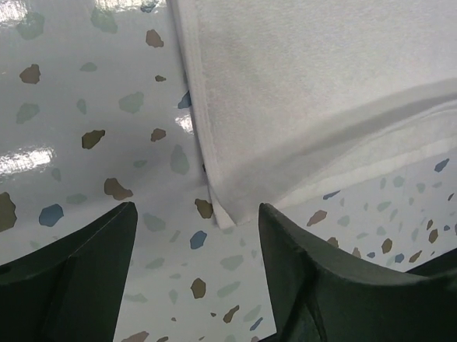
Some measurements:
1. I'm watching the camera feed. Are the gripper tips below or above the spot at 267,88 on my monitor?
below
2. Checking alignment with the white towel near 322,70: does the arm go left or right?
right
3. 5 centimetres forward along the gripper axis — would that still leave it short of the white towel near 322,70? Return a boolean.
true
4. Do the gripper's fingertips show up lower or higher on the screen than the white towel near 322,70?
lower
